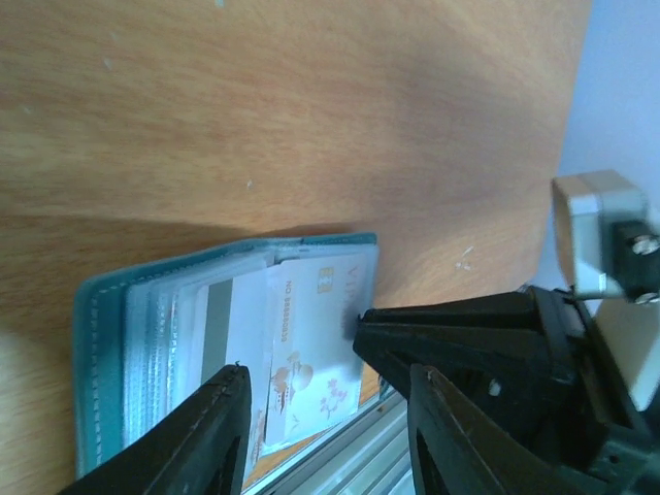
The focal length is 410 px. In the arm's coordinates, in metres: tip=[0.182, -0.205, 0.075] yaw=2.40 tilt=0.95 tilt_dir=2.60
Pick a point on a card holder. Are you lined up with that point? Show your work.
Card holder: pixel (101, 304)
Where the gripper would land if lowered straight down: (201, 326)
Offset right in the image ≈ -0.024 m
Offset up in the image ≈ 0.015 m
Image right, in the arm's axes = (cos(yaw), sin(yaw)) = (cos(2.40), sin(2.40)) = (-0.737, 0.675)
Image up, in the arm's axes = (-sin(yaw), cos(yaw)) = (-0.675, -0.737)
Move = offset right × image right + offset up × image up = -0.024 × (-0.737, 0.675) + 0.015 × (-0.675, -0.737) = (0.008, -0.027) m
Target = tip + move = (0.182, -0.205) + (0.008, -0.027) = (0.190, -0.232) m
Length of the move = √(0.008² + (-0.027)²) = 0.028 m
Lined up (within 0.02 m)? 0.028 ≥ 0.02, so no
